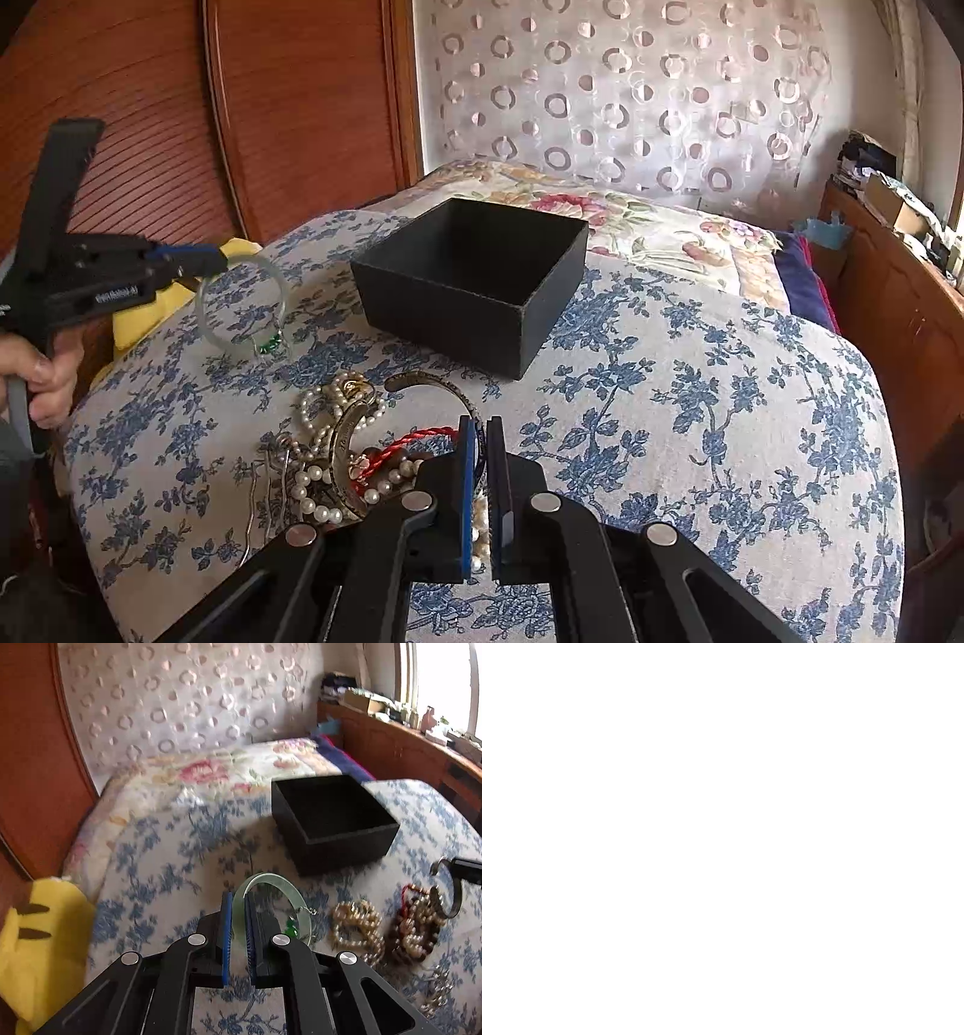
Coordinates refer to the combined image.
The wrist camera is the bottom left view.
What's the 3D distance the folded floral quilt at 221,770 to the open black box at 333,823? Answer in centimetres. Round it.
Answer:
92cm.
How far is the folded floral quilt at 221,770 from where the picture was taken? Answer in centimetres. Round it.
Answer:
111cm.
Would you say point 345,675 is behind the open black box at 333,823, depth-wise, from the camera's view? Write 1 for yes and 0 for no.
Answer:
1
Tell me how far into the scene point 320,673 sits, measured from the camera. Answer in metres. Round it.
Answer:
1.64m.
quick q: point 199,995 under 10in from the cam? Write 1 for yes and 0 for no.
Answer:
1
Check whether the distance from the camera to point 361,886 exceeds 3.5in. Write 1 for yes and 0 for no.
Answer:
1
